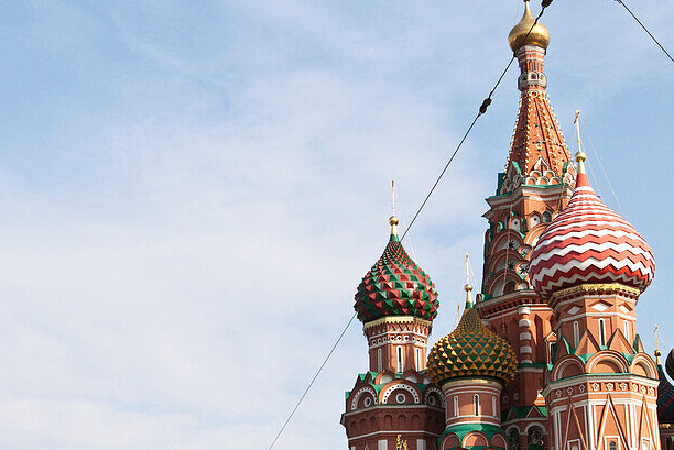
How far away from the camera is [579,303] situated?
41971 mm

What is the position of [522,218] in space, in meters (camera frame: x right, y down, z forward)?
(7.61, -0.25, 50.02)

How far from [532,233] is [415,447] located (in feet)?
33.3

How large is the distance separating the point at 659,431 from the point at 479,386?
649 centimetres

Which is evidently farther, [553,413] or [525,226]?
[525,226]

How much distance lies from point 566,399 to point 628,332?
10.4ft

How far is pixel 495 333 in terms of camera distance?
46.7 m

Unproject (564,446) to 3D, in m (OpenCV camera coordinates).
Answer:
(7.61, 7.43, 40.49)

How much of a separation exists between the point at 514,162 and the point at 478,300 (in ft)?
20.6

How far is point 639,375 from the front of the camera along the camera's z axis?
40.8 m

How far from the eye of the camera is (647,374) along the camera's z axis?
135ft

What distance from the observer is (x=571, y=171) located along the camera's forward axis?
5084cm

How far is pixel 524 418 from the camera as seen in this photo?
45190mm

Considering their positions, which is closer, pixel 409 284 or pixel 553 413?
pixel 553 413

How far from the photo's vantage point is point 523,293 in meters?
48.1

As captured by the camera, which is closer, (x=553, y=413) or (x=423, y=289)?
(x=553, y=413)

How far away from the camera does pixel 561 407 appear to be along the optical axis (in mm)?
40980

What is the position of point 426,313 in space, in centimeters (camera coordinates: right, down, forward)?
(364, 359, 4895)

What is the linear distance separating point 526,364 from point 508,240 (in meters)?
5.88

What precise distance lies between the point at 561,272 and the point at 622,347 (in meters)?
3.32

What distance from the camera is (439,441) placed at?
45.8 m
